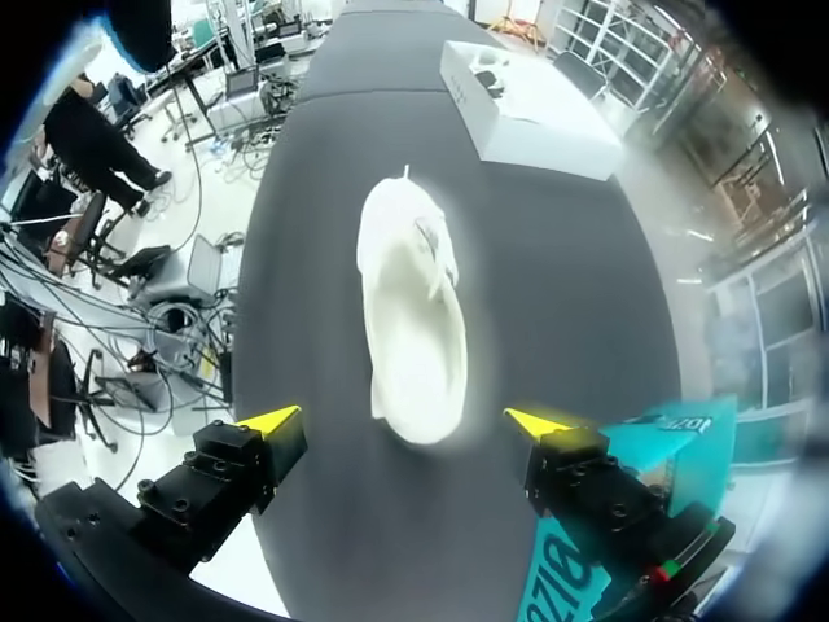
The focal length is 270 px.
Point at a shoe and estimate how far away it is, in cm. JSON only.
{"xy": [415, 311], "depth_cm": 22.2}
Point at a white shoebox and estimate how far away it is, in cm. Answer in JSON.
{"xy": [531, 117], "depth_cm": 29.3}
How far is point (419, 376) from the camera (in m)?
0.231
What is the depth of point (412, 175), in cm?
36.5
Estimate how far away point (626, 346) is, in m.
0.308
